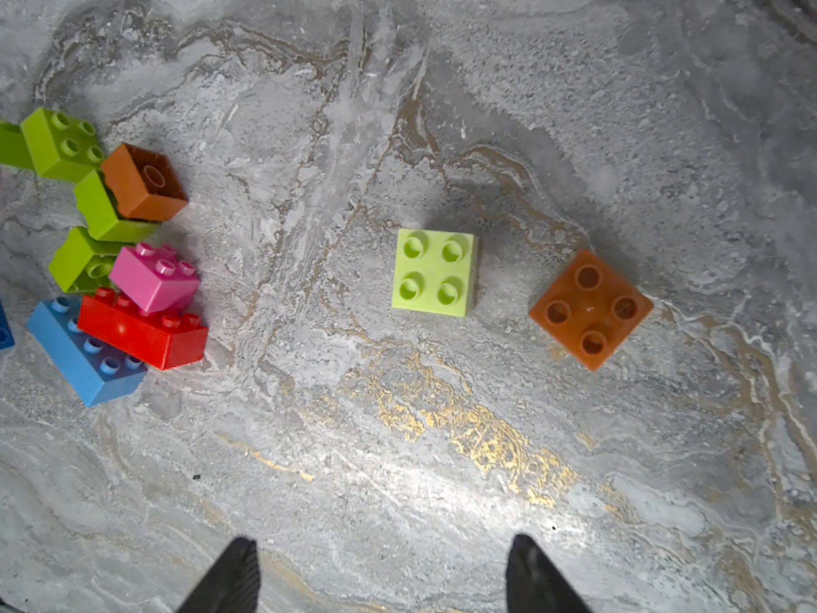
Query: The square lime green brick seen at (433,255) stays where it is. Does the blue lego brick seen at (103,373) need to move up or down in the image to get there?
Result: Up
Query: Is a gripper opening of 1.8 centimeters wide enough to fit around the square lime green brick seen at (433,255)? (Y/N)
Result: N
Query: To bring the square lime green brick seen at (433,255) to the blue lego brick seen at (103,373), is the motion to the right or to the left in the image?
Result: Left
